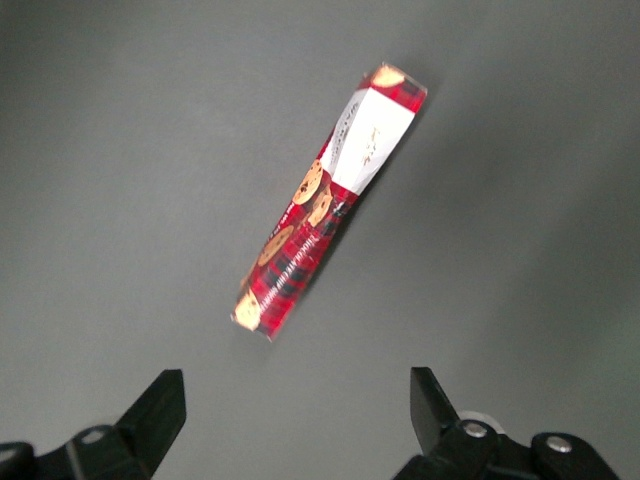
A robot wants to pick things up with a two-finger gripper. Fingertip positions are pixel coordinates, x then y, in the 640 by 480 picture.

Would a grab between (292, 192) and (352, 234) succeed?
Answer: Yes

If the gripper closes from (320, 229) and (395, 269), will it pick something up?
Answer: No

